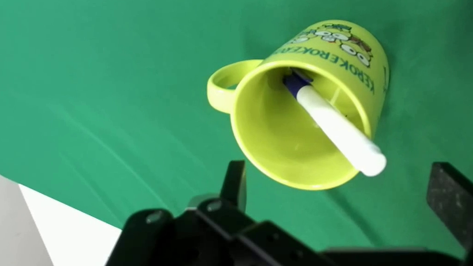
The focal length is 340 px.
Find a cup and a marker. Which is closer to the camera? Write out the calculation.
Cup: pixel (278, 132), depth ≈ 25.0 cm
Marker: pixel (336, 128), depth ≈ 19.0 cm
Depths: 19.0 < 25.0
Closer to the camera: marker
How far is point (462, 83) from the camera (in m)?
0.241
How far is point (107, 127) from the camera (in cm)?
42.4
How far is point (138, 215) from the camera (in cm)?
10.6
